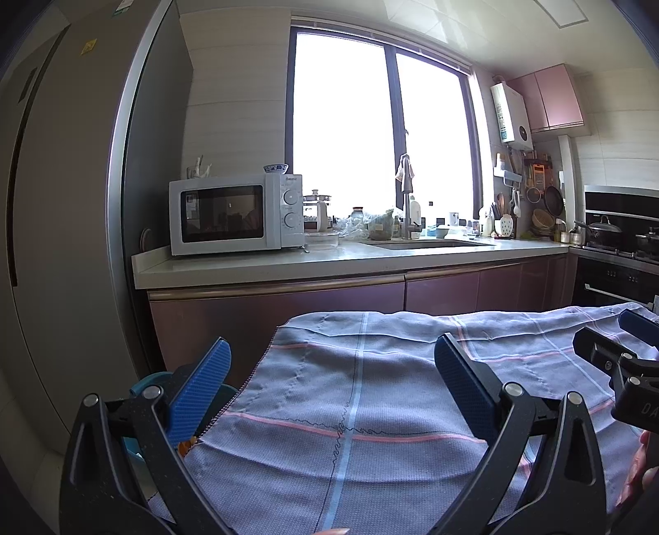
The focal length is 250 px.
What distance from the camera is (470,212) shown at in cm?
164.1

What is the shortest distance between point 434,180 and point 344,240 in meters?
0.84

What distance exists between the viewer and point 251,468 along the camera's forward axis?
0.464 feet

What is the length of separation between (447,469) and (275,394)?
0.19 metres

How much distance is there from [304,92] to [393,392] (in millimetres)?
1452

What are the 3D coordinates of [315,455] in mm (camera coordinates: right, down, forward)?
(-15, 154, 163)

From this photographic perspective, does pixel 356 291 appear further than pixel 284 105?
No

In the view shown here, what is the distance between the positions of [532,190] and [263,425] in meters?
2.28

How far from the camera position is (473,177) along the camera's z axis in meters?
1.60

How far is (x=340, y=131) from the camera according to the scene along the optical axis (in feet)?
4.13

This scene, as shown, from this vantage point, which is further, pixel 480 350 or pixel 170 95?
pixel 170 95

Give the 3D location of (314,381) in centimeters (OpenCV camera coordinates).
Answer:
(-2.1, 13.3, 27.0)

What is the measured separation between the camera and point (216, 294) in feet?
1.82

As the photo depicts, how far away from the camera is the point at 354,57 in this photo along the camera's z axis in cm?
118.6

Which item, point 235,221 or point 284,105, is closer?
point 235,221

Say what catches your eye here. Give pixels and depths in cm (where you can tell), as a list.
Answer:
- tall grey fridge (62, 206)
- white microwave (235, 214): 72.6 cm
- counter (330, 261): 63.0 cm
- grey-blue checked cloth (371, 391): 25.5 cm
- bright window (383, 136)
- small orange scrap (188, 445)

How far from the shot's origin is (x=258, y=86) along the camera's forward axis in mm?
975

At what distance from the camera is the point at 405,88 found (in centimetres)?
132.9
